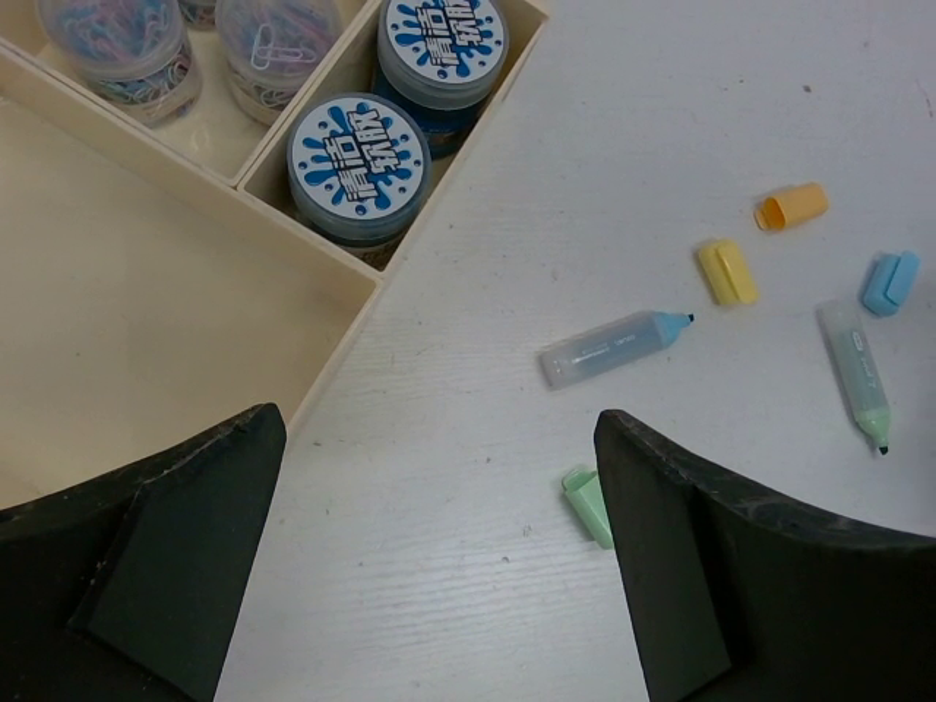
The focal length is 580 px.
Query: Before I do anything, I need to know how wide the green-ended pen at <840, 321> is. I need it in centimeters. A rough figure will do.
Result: 2 cm
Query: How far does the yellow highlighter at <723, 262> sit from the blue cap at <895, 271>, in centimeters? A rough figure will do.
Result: 14 cm
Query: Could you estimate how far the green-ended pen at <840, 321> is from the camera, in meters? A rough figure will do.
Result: 0.38 m
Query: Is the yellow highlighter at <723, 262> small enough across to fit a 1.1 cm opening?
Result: No
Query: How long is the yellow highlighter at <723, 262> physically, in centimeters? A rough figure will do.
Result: 4 cm
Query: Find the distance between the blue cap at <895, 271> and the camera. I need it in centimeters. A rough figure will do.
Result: 39 cm
